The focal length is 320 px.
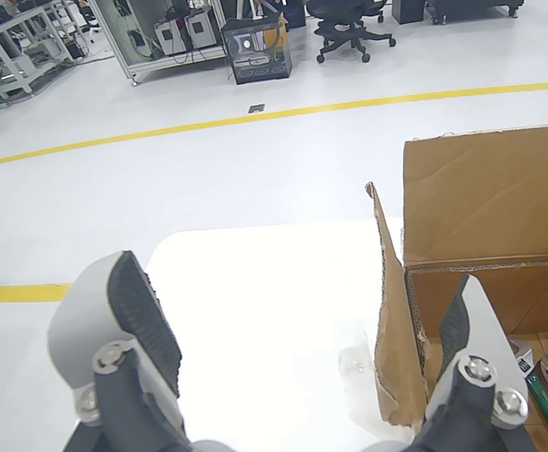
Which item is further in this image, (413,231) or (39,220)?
(39,220)

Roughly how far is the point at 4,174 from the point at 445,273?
3192 millimetres

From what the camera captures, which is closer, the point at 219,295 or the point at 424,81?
the point at 219,295

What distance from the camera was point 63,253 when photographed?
1707 millimetres

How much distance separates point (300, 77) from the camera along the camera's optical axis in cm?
263.8

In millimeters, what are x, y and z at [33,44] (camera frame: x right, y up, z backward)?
(-2940, 2223, -4083)

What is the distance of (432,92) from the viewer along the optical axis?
2103mm

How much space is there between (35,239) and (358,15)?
2.866 metres

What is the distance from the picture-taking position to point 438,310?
0.338 m

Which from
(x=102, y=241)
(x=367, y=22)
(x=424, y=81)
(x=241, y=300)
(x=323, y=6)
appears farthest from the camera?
(x=367, y=22)

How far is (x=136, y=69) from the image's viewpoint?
3.131 m

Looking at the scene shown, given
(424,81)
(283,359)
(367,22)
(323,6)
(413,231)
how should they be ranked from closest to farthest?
1. (413,231)
2. (283,359)
3. (424,81)
4. (323,6)
5. (367,22)

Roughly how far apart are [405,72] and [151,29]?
7.530 ft

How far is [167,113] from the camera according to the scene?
2.664 meters

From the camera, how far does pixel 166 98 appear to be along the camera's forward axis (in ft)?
9.413

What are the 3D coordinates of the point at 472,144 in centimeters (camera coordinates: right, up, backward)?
(16.9, 7.0, -25.9)

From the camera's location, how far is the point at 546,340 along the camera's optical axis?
355 millimetres

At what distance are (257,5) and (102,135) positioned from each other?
1615 millimetres

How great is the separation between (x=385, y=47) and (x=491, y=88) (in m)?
1.102

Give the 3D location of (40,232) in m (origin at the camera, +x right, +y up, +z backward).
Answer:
(-1.359, -0.038, -1.886)

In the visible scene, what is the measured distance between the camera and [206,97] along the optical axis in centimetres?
271.2

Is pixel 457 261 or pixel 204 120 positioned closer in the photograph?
pixel 457 261

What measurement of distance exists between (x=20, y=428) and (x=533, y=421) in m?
1.536
